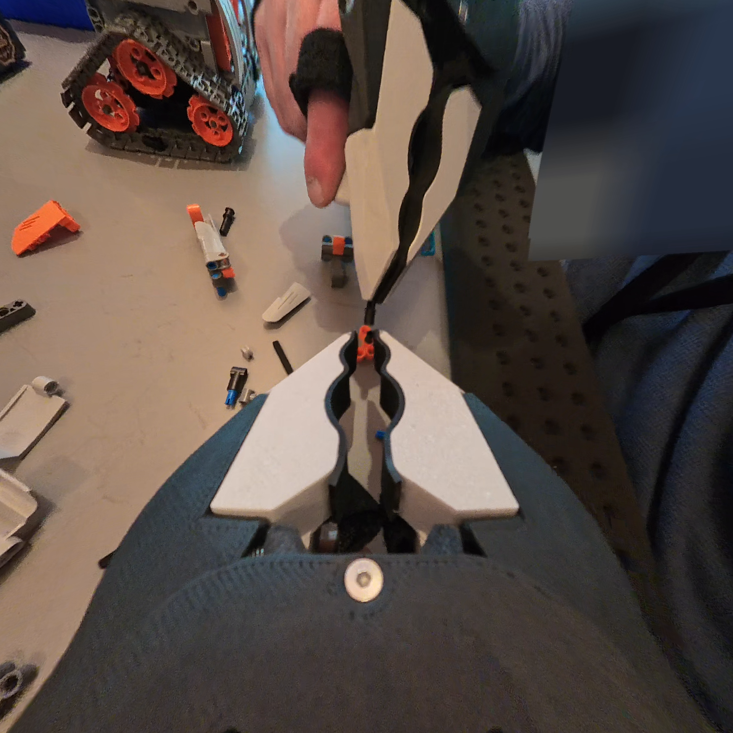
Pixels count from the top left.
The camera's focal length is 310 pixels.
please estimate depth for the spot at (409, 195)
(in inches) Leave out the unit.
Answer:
5.5
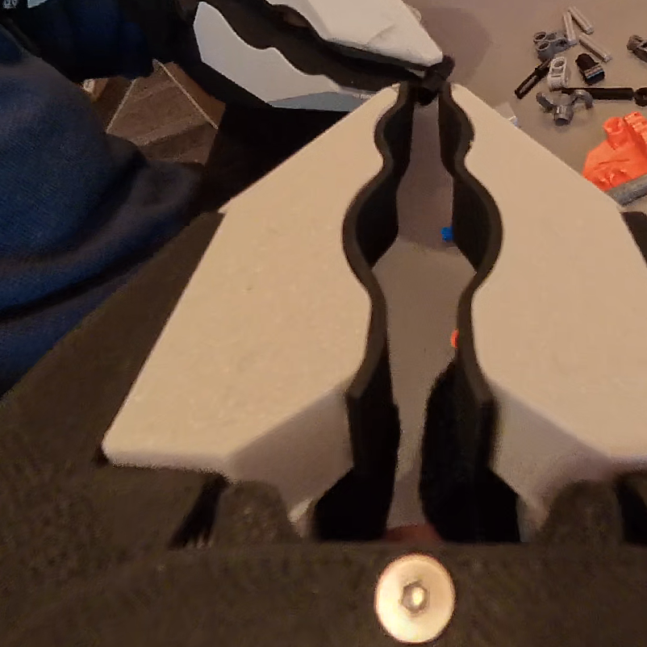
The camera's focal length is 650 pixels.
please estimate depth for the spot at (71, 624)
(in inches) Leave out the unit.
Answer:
2.3
